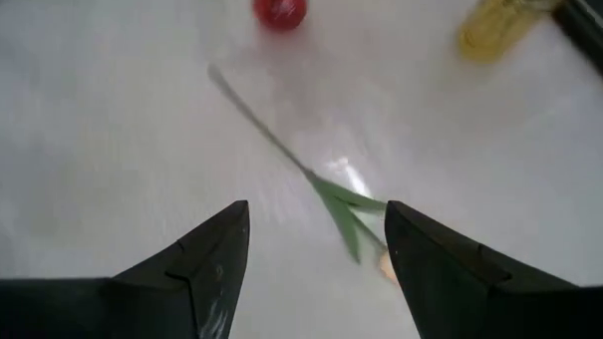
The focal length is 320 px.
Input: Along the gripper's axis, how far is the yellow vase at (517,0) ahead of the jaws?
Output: 24.7 cm
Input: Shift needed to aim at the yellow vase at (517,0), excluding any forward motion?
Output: right by 21.1 cm; up by 9.3 cm
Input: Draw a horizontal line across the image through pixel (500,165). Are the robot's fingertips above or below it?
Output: below
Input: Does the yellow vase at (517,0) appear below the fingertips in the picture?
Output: no
